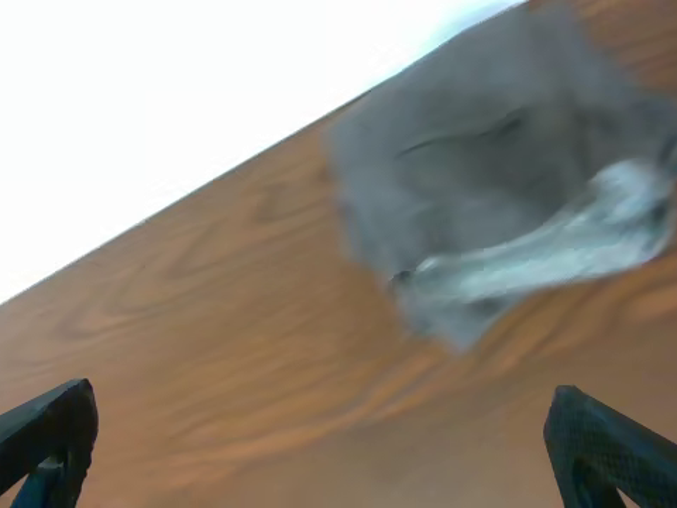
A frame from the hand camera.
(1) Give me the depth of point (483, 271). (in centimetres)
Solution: Around 38.8 centimetres
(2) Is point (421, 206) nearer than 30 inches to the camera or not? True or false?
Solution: True
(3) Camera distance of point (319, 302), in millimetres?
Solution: Around 476 millimetres
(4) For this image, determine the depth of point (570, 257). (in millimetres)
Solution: Around 366 millimetres
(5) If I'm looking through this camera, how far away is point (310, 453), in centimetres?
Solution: Around 42.5 centimetres
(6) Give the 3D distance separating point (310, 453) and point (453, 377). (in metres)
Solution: Around 0.150 metres
